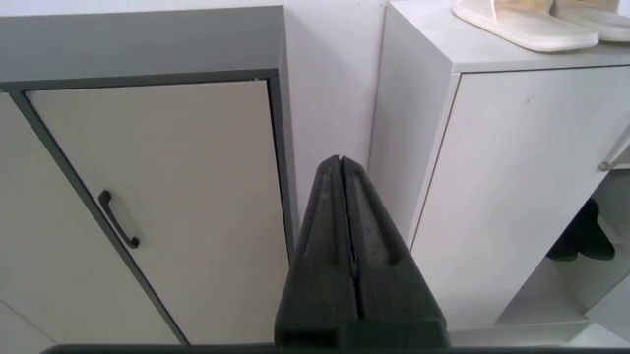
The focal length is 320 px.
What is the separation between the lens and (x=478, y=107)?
0.282 metres

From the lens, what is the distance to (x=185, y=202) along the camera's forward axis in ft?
1.133

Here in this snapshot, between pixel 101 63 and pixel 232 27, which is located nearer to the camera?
pixel 101 63

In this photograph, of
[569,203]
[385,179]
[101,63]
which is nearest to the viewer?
[101,63]

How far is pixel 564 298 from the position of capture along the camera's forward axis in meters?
0.605

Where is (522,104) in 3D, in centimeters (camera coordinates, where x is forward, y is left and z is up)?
(28.1, -18.3, 6.8)

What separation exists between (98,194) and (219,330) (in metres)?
0.315

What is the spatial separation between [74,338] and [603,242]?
2.837 ft

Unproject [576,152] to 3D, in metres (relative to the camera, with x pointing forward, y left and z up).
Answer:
(0.317, -0.261, 0.029)

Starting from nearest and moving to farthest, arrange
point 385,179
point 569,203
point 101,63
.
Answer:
1. point 101,63
2. point 569,203
3. point 385,179

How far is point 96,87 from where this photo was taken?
262 millimetres

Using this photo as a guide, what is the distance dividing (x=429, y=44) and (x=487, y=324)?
503mm

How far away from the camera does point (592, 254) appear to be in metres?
0.482

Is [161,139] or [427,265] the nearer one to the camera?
[161,139]

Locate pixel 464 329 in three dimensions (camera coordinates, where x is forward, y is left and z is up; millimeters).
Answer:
(572, -269, -266)

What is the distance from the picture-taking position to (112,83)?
0.262 m

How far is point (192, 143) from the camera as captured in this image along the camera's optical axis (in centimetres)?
30.0

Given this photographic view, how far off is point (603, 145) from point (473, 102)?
153 millimetres

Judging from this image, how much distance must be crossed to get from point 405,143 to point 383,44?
0.538 ft

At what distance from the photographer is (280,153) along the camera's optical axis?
318mm

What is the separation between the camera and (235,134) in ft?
0.977

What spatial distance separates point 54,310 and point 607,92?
718 mm

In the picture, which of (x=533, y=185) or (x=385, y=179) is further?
(x=385, y=179)
